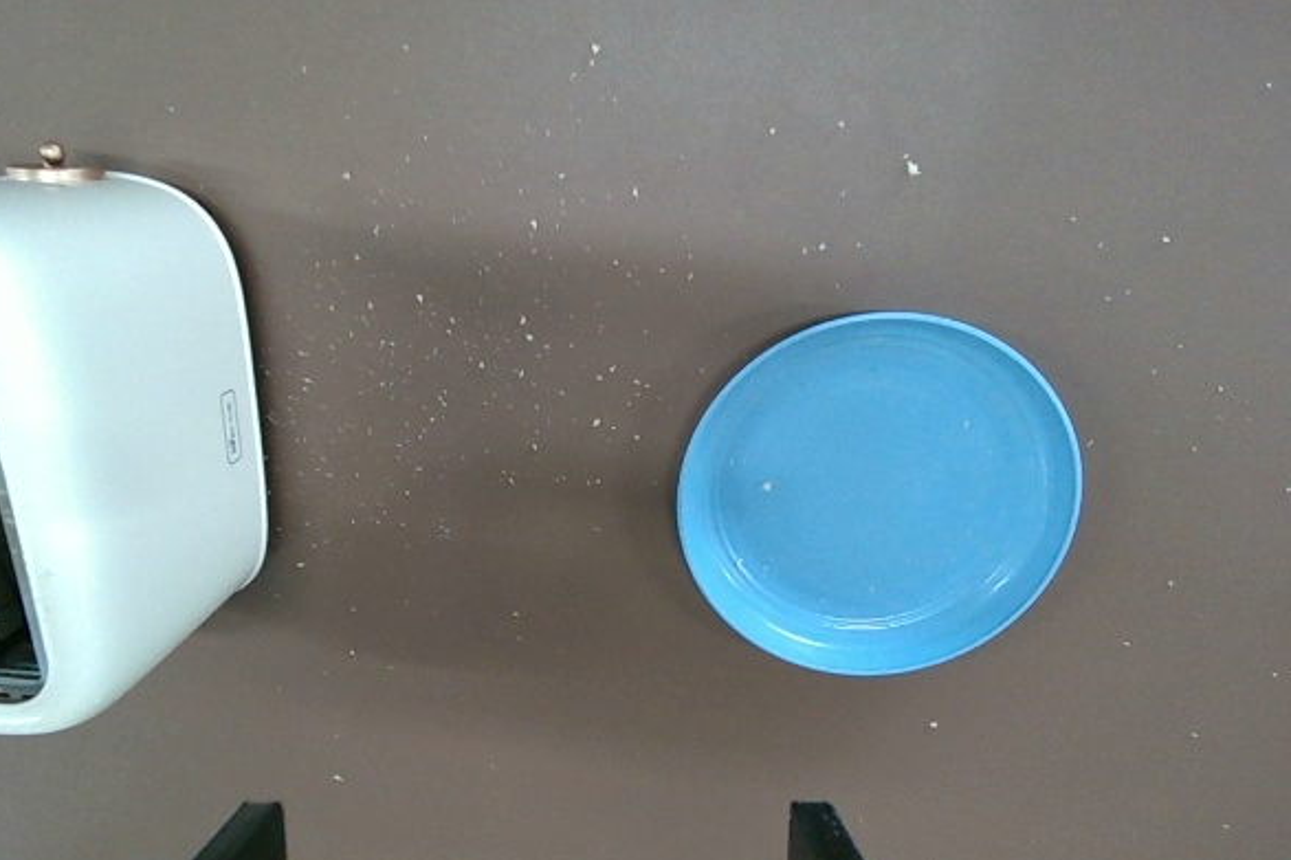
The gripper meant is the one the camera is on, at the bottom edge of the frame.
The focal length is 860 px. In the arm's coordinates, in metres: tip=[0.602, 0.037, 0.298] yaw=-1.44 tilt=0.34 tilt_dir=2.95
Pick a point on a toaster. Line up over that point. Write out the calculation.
Toaster: pixel (75, 460)
Going straight down, the gripper lands at: (638, 381)
Gap right in the image ≈ -0.203 m
Gap up in the image ≈ 0.012 m, after correcting for the viewing angle (in raw pixels, the point is below the landing spot)
Image right, in the arm's axes = (cos(yaw), sin(yaw)) = (cos(-1.44), sin(-1.44)) = (0.130, -0.991)
Image up, in the arm's axes = (-sin(yaw), cos(yaw)) = (0.991, 0.130)
Move = gap right × image right + gap up × image up = -0.203 × (0.130, -0.991) + 0.012 × (0.991, 0.130) = (-0.014, 0.203) m
New position = tip + move = (0.602, 0.037) + (-0.014, 0.203) = (0.588, 0.240) m
Distance to move = √((-0.014)² + 0.203²) = 0.203 m
Lined up to begin with (within 0.02 m)? 0.203 ≥ 0.02, so no
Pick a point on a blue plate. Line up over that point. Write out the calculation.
Blue plate: pixel (883, 471)
Going straight down, the gripper lands at: (638, 381)
Gap right in the image ≈ 0.127 m
Gap up in the image ≈ -0.044 m
Image right, in the arm's axes = (cos(yaw), sin(yaw)) = (cos(-1.44), sin(-1.44)) = (0.130, -0.991)
Image up, in the arm's axes = (-sin(yaw), cos(yaw)) = (0.991, 0.130)
Move = gap right × image right + gap up × image up = 0.127 × (0.130, -0.991) + (-0.044) × (0.991, 0.130) = (-0.027, -0.132) m
New position = tip + move = (0.602, 0.037) + (-0.027, -0.132) = (0.575, -0.095) m
Distance to move = √((-0.027)² + (-0.132)²) = 0.135 m
Lined up to begin with (within 0.02 m)? 0.135 ≥ 0.02, so no
